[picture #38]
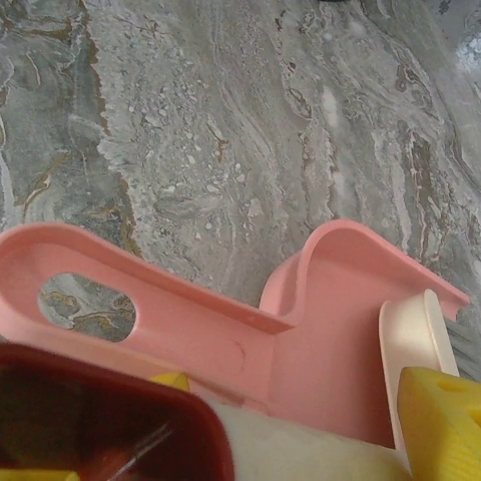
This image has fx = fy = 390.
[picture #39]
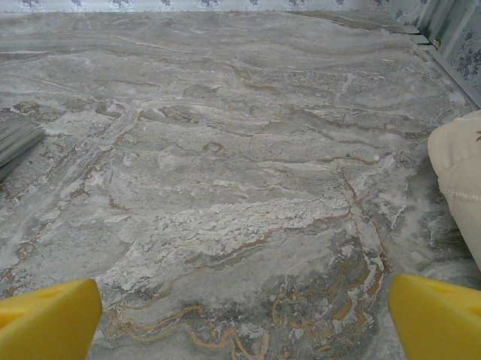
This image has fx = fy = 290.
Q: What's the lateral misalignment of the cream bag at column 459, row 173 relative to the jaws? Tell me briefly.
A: Maybe 122 millimetres to the right.
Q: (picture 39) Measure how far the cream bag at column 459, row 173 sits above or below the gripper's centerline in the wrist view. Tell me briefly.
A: About 5 millimetres up.
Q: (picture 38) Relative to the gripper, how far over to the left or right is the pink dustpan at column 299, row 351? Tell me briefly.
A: I'd say 3 millimetres to the right.
